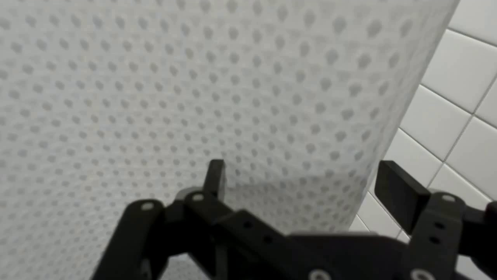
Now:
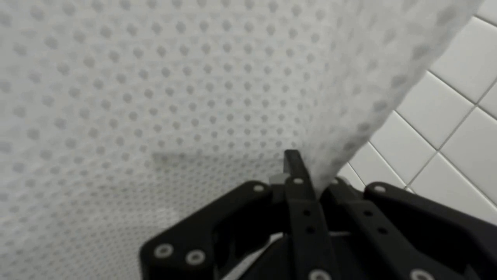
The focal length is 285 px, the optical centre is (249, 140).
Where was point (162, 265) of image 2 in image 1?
on the gripper
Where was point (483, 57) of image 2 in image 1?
[472, 69]
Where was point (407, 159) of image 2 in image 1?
[415, 173]
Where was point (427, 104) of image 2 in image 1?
[426, 117]
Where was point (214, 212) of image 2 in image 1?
on the gripper
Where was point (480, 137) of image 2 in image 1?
[482, 145]
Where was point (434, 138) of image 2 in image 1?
[438, 150]
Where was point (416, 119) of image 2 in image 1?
[418, 133]
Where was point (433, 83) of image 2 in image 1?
[430, 98]
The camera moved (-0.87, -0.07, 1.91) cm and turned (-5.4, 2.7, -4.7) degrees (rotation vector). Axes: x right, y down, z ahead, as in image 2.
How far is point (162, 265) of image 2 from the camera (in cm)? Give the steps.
In image 1: it moves with the camera, so can't triangulate
Depth ≈ 8.0 cm
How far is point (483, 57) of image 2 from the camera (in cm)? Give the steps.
In image 1: (472, 69)
Lens distortion: small
Corrected for the turn = (472, 69) rotated by (5.4, -2.7, 4.7) degrees = (462, 61)
Shift in x = 462 - 483 = -21 px
Pixels from centre = 462 - 249 = 213 px
Depth = (focal length * move right - pixels from centre * move ahead) / shift = (285 * (-0.87) - 213 * 1.91) / (-21) = (-247.95 - 406.83) / (-21) = -654.78 / (-21) = 31.2 cm
